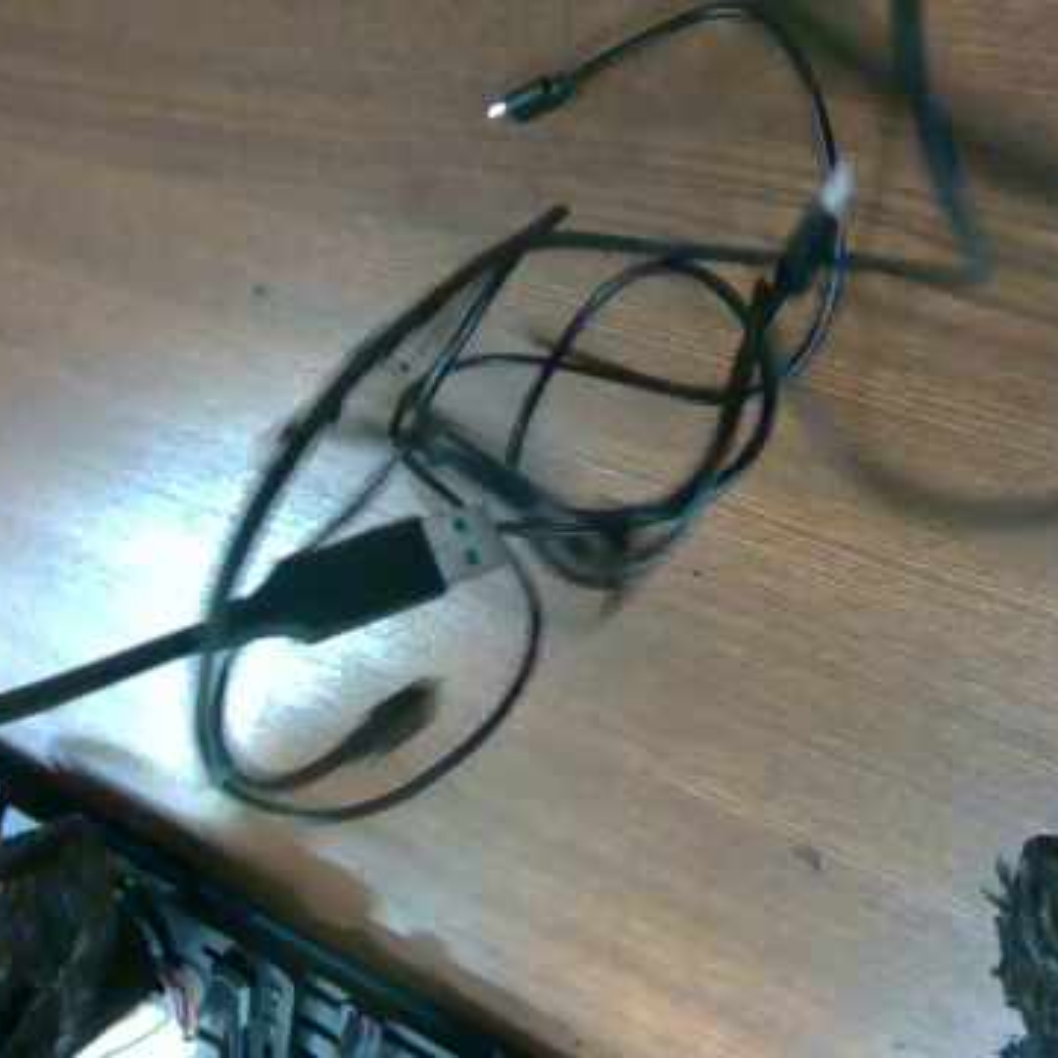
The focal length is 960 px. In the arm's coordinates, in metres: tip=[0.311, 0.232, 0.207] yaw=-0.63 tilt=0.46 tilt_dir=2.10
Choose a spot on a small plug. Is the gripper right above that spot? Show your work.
Small plug: pixel (539, 98)
Going straight down, the gripper lands at: (873, 483)
Error right in the image ≈ -0.110 m
Error up in the image ≈ 0.114 m
Image right, in the arm's axes = (cos(yaw), sin(yaw)) = (cos(-0.63), sin(-0.63)) = (0.808, -0.589)
Image up, in the arm's axes = (-sin(yaw), cos(yaw)) = (0.589, 0.808)
Move = error right * image right + error up * image up = -0.110 * (0.808, -0.589) + 0.114 * (0.589, 0.808) = (-0.022, 0.157) m
New position = tip + move = (0.311, 0.232) + (-0.022, 0.157) = (0.289, 0.389) m
Length of the move = sqrt((-0.022)^2 + 0.157^2) = 0.159 m
Lined up (within 0.02 m)? 0.159 >= 0.02, so no
